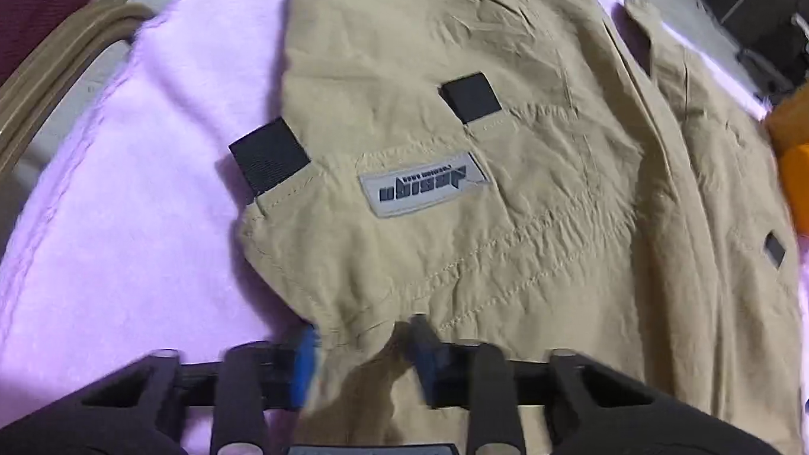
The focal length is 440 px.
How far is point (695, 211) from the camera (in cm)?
19.2
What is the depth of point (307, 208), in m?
0.17
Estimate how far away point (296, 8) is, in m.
0.21
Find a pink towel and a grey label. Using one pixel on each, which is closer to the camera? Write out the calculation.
Pink towel: at (145, 182), depth ≈ 16.0 cm
Grey label: at (423, 191), depth ≈ 18.5 cm
Depths: 16.0 < 18.5
Closer to the camera: pink towel
